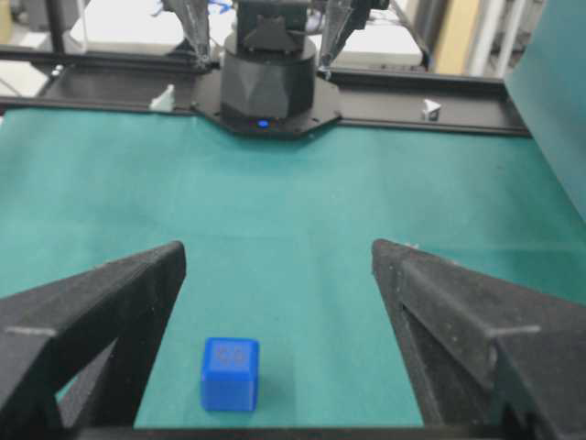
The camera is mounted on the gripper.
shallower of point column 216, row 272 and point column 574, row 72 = point column 216, row 272
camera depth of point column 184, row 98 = 79.6cm
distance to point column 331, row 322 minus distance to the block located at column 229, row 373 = 10.4cm
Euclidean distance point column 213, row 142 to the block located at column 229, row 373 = 37.4cm
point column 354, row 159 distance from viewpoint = 72.0cm
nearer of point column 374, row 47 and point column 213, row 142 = point column 213, row 142
